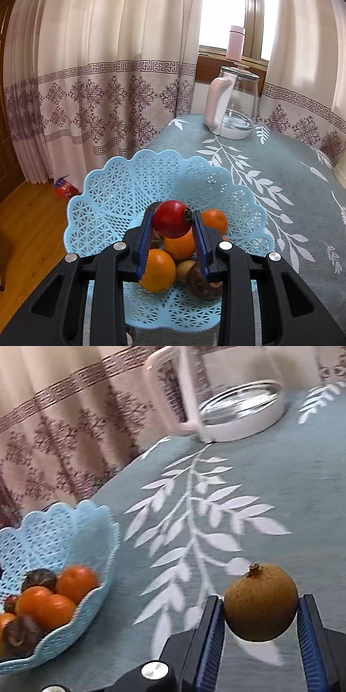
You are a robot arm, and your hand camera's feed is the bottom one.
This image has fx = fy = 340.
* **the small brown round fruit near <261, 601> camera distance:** 11 cm.
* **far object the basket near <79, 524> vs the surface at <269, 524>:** The basket near <79, 524>.
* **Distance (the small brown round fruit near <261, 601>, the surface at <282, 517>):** 20 cm.
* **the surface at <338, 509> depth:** 27 cm.
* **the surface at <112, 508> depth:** 44 cm.
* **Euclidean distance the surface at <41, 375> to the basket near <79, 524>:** 65 cm.
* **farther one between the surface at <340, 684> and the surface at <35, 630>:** The surface at <35, 630>.
